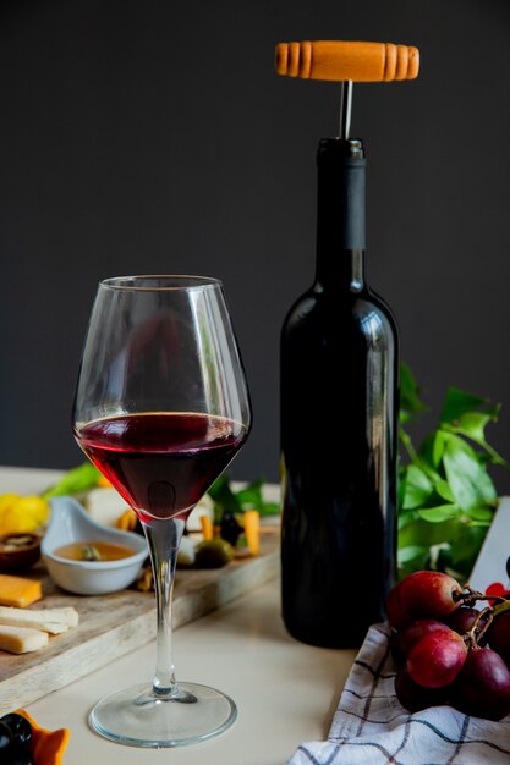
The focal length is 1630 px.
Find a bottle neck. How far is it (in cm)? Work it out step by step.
Position in the image: (340, 214)
Opposite edges: (340, 138), (340, 287)
Size in the image = 287 − 138 = 149 px
Real size ≈ 8.6 cm
Depth = focal length × real size / size in the image = 1630 × 8.6 / 149 = 94.1 cm
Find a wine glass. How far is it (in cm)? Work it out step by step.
Position in the image: (162, 460)
Opposite edges: (162, 276), (165, 746)
Size in the image = √((165 − 162)² + (746 − 276)²) = 470 px
Real size ≈ 24.0 cm
Depth = focal length × real size / size in the image = 1630 × 24.0 / 470 = 83.2 cm
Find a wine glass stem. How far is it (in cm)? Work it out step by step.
Position in the image: (164, 596)
Opposite edges: (164, 521), (164, 695)
Size in the image = 695 − 521 = 174 px
Real size ≈ 9.3 cm
Depth = focal length × real size / size in the image = 1630 × 9.3 / 174 = 87.1 cm
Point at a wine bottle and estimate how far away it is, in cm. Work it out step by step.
Position in the image: (339, 424)
Opposite edges: (335, 644), (343, 138)
Size in the image = √((343 − 335)² + (644 − 138)²) = 506 px
Real size ≈ 29.5 cm
Depth = focal length × real size / size in the image = 1630 × 29.5 / 506 = 95.0 cm
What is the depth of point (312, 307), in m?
0.941
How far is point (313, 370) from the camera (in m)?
0.939
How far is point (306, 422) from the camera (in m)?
0.946
